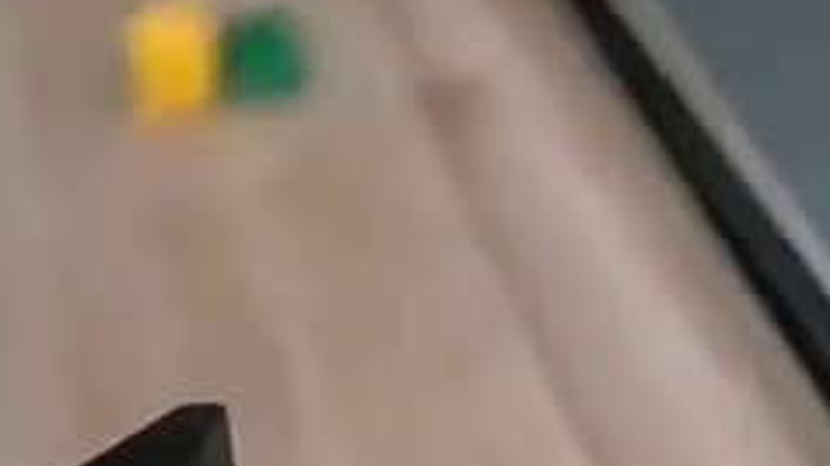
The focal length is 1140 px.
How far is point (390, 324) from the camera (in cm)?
42.1
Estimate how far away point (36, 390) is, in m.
0.381
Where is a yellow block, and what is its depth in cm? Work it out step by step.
Location: (180, 26)
Opposite edges: (175, 1), (175, 113)
Span in the image = 113 − 1 = 112 px
Actual span ≈ 4.6 cm
Depth = focal length × actual span / span in the image = 1140 × 4.6 / 112 = 46.8 cm
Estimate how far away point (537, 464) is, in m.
0.391
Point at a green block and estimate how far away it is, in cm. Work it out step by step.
Location: (267, 57)
Opposite edges: (266, 12), (266, 99)
Span in the image = 99 − 12 = 87 px
Actual span ≈ 3.8 cm
Depth = focal length × actual span / span in the image = 1140 × 3.8 / 87 = 49.8 cm
